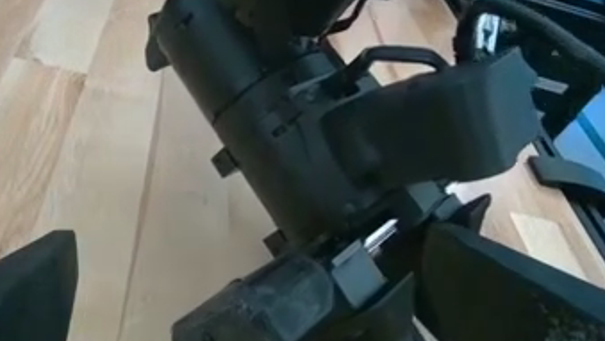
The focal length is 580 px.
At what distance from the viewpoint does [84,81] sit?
317 mm

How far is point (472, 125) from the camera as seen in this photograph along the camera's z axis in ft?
0.604

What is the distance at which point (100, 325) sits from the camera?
0.216 metres

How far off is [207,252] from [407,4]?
0.402 meters

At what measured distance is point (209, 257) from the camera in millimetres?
261

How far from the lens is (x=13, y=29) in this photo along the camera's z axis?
32.8cm

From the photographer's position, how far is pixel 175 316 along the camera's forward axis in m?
0.232

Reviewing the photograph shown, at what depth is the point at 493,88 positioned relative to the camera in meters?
0.186

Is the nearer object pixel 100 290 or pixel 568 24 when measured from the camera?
pixel 100 290

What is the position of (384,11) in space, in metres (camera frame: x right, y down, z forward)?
(0.073, -0.148, 0.550)

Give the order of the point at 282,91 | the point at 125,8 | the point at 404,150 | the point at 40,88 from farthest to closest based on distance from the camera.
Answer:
the point at 125,8 → the point at 40,88 → the point at 282,91 → the point at 404,150

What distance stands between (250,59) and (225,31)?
0.050 feet

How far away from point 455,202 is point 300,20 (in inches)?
4.34

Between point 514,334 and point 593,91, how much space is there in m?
0.701

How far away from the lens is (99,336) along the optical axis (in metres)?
0.213

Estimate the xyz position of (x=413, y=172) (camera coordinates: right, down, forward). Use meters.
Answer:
(0.035, 0.000, 0.199)

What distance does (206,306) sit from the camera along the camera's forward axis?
17.8cm

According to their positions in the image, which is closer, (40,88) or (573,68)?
(40,88)

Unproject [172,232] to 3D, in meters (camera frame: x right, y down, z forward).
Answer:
(-0.061, 0.029, 0.263)

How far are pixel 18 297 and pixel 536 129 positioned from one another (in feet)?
0.577

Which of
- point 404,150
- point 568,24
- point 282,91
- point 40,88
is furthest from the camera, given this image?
point 568,24

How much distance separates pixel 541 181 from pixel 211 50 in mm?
273

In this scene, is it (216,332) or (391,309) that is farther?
(391,309)
